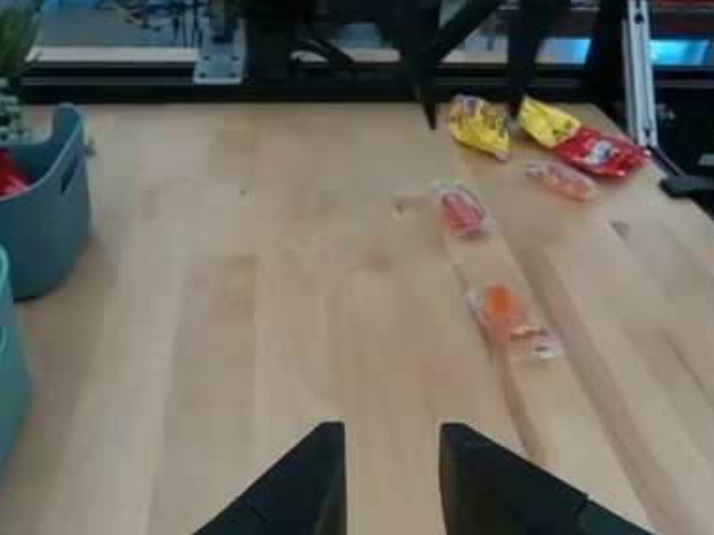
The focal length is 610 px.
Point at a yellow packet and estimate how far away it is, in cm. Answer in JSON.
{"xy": [477, 117], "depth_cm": 58.3}
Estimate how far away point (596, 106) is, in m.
0.681
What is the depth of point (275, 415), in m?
0.328
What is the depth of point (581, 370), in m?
0.363
